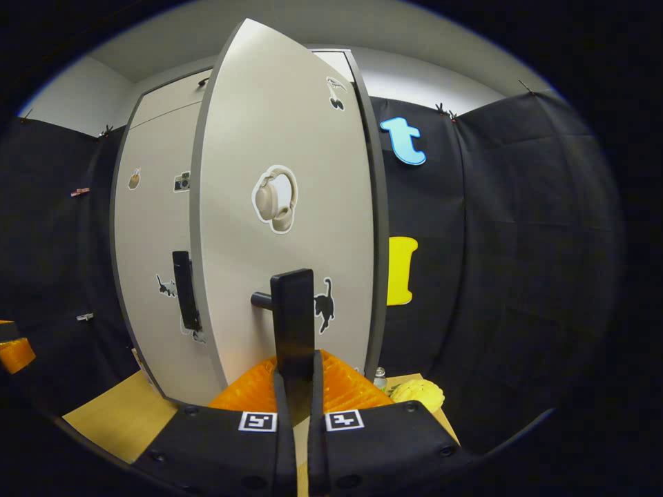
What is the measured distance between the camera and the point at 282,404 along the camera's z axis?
0.076 meters

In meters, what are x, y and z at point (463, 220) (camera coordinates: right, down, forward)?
(0.589, -0.141, 0.853)

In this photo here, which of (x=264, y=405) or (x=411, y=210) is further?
(x=411, y=210)

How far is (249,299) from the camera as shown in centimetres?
13.3

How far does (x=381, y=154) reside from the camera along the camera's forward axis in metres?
0.309

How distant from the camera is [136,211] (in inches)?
11.89

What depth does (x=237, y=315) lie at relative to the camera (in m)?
0.123

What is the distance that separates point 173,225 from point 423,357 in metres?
1.161

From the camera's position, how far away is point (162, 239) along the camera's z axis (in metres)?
0.302

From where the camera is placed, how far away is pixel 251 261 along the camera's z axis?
0.136 m

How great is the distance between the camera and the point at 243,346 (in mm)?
124

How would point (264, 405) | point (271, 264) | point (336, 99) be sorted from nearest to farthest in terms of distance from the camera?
point (264, 405), point (271, 264), point (336, 99)

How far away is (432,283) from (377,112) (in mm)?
863

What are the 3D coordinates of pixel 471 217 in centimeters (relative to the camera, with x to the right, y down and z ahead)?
(62.2, -15.7, 82.7)

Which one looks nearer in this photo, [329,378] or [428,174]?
[329,378]

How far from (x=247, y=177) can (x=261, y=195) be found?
17 millimetres

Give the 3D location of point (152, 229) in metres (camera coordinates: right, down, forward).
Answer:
(-0.320, -0.042, 0.302)

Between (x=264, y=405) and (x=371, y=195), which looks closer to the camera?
(x=264, y=405)

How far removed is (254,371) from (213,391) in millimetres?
386

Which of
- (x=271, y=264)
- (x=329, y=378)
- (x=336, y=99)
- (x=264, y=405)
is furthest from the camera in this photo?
(x=336, y=99)

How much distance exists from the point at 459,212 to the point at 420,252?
11.20 inches

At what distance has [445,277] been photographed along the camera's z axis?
0.875 m

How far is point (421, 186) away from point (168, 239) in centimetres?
86.9
